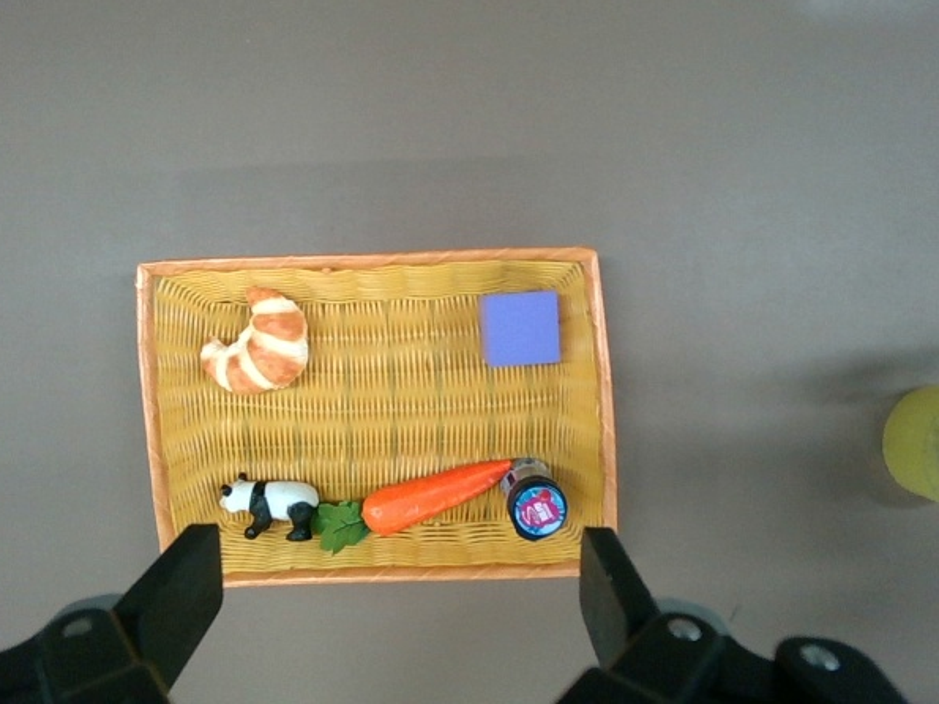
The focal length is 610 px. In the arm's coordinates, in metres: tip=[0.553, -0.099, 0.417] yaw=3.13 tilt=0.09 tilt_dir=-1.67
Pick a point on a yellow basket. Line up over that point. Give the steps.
Yellow basket: at (396, 400)
Where the gripper would land: (426, 400)
Gap right in the image ≈ -0.028 m
Gap up in the image ≈ 0.001 m
Image right, in the arm's axes = (cos(yaw), sin(yaw)) = (cos(3.13), sin(3.13)) = (-1.000, 0.012)
Image up, in the arm's axes = (-sin(yaw), cos(yaw)) = (-0.012, -1.000)
Move = gap right × image right + gap up × image up = -0.028 × (-1.000, 0.012) + 0.001 × (-0.012, -1.000) = (0.028, -0.001) m
Goal = tip + move = (0.553, -0.099) + (0.028, -0.001) = (0.581, -0.100) m
Length of the move = √(0.028² + (-0.001)²) = 0.028 m
Lined up to begin with (within 0.02 m)? 0.028 ≥ 0.02, so no
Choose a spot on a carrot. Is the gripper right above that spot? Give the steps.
Carrot: at (400, 505)
Where the gripper would land: (426, 400)
Gap right in the image ≈ -0.025 m
Gap up in the image ≈ -0.092 m
Image right, in the arm's axes = (cos(yaw), sin(yaw)) = (cos(3.13), sin(3.13)) = (-1.000, 0.012)
Image up, in the arm's axes = (-sin(yaw), cos(yaw)) = (-0.012, -1.000)
Move = gap right × image right + gap up × image up = -0.025 × (-1.000, 0.012) + (-0.092) × (-0.012, -1.000) = (0.026, 0.092) m
Goal = tip + move = (0.553, -0.099) + (0.026, 0.092) = (0.579, -0.007) m
Length of the move = √(0.026² + 0.092²) = 0.096 m
Lined up (within 0.02 m)? 0.096 ≥ 0.02, so no
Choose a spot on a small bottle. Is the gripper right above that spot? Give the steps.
Small bottle: at (537, 505)
Where the gripper would land: (426, 400)
Gap right in the image ≈ 0.090 m
Gap up in the image ≈ -0.078 m
Image right, in the arm's axes = (cos(yaw), sin(yaw)) = (cos(3.13), sin(3.13)) = (-1.000, 0.012)
Image up, in the arm's axes = (-sin(yaw), cos(yaw)) = (-0.012, -1.000)
Move = gap right × image right + gap up × image up = 0.090 × (-1.000, 0.012) + (-0.078) × (-0.012, -1.000) = (-0.089, 0.079) m
Goal = tip + move = (0.553, -0.099) + (-0.089, 0.079) = (0.464, -0.020) m
Length of the move = √((-0.089)² + 0.079²) = 0.119 m
Lined up (within 0.02 m)? 0.119 ≥ 0.02, so no
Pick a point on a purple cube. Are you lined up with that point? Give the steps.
Purple cube: at (520, 324)
Where the gripper would land: (426, 400)
Gap right in the image ≈ 0.080 m
Gap up in the image ≈ 0.069 m
Image right, in the arm's axes = (cos(yaw), sin(yaw)) = (cos(3.13), sin(3.13)) = (-1.000, 0.012)
Image up, in the arm's axes = (-sin(yaw), cos(yaw)) = (-0.012, -1.000)
Move = gap right × image right + gap up × image up = 0.080 × (-1.000, 0.012) + 0.069 × (-0.012, -1.000) = (-0.081, -0.068) m
Goal = tip + move = (0.553, -0.099) + (-0.081, -0.068) = (0.472, -0.167) m
Length of the move = √((-0.081)² + (-0.068)²) = 0.106 m
Lined up (within 0.02 m)? 0.106 ≥ 0.02, so no
